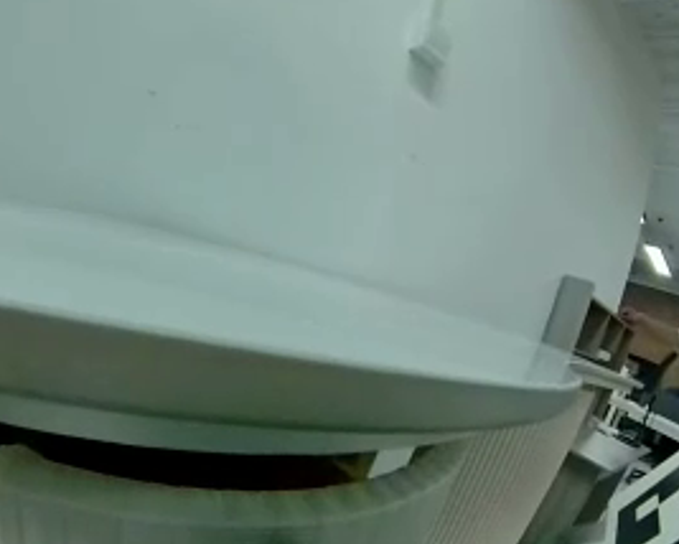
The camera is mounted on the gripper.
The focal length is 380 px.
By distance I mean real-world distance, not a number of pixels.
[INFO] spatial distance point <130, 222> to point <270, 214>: 26 cm
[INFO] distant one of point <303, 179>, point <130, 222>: Point <303, 179>
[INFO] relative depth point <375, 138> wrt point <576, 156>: -57 cm
